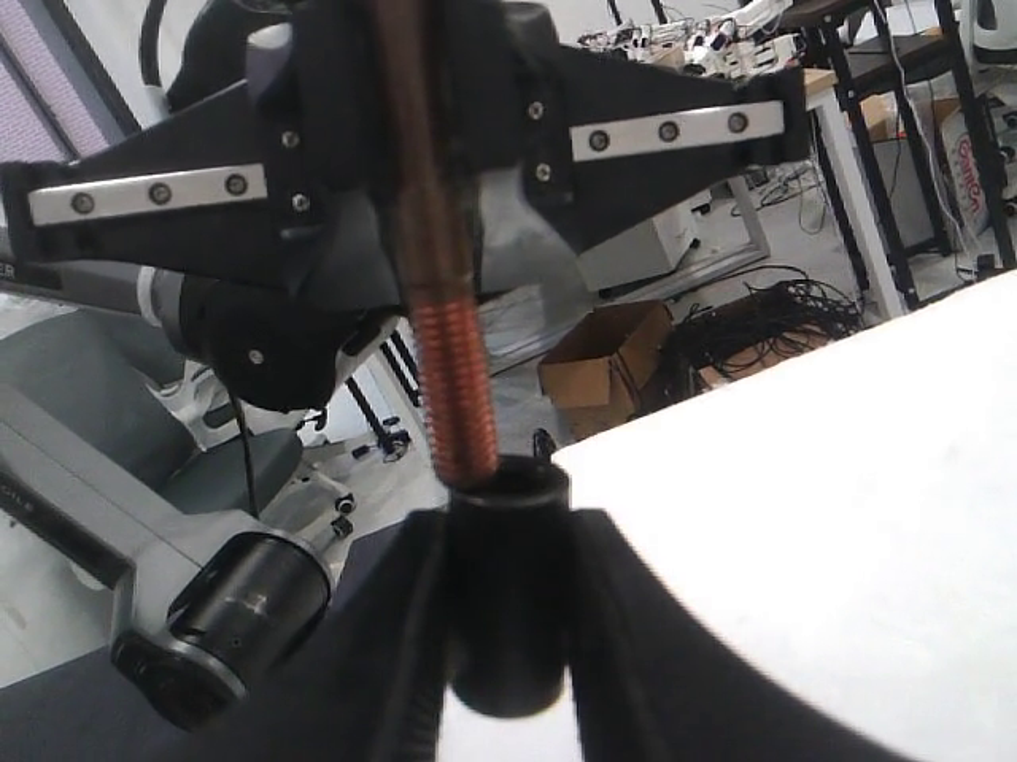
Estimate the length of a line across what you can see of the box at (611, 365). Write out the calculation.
Actual span: about 37.0 cm
Edge pixels: (550, 396), (666, 338)
Span in the image = sqrt((666 - 550)^2 + (396 - 338)^2) = 130 px
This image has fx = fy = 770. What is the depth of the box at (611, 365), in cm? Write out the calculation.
Depth = focal length * actual span / span in the image = 770 * 37.0 / 130 = 219.2 cm
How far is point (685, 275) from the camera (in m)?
3.081
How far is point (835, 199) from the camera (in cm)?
213.7
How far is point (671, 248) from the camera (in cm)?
317.0
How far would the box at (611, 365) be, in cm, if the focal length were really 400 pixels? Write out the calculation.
Depth = focal length * actual span / span in the image = 400 * 37.0 / 130 = 113.8 cm
